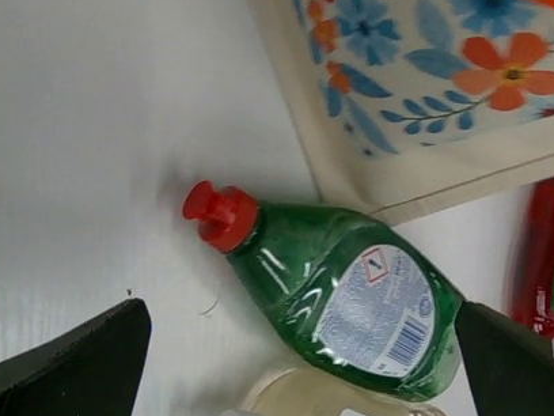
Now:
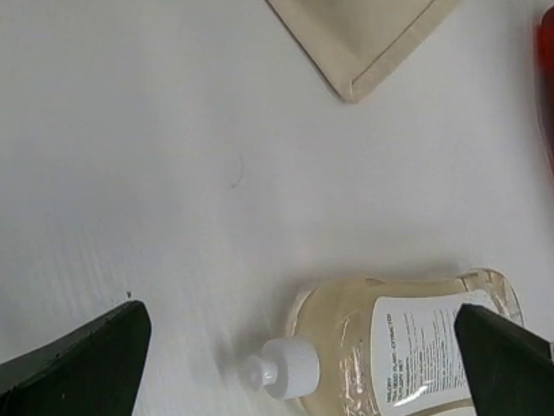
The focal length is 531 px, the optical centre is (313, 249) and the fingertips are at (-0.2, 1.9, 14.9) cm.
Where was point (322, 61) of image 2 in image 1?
[325, 188]
